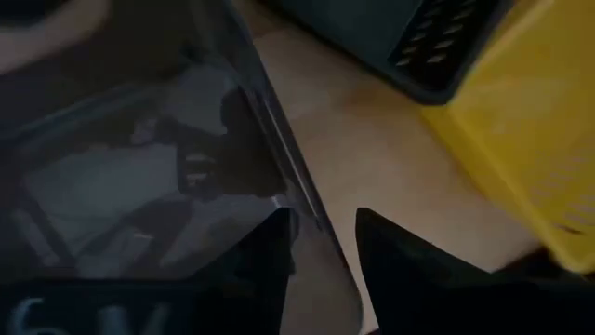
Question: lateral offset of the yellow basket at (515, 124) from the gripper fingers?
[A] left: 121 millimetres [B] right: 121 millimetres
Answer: [B]

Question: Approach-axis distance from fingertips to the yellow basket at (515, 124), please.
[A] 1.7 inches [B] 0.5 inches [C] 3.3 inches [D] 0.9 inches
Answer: [C]

